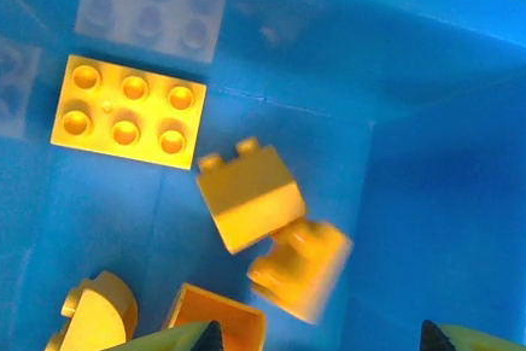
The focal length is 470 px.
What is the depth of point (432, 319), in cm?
13.8
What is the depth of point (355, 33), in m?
0.113
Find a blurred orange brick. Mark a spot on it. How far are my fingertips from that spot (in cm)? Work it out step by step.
Where the fingertips would meet: at (322, 346), depth ≈ 9.3 cm
Blurred orange brick: at (298, 269), depth ≈ 15.6 cm
Forward = object depth - fingertip depth = 15.6 - 9.3 = 6.3 cm
Right of the fingertips ≈ -0.7 cm
Down from the fingertips ≈ -0.3 cm
Straight-line distance = √(forward² + right² + down²) = √(6.3² + (-0.7)² + (-0.3)²) = 6.3 cm
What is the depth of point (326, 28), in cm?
11.4
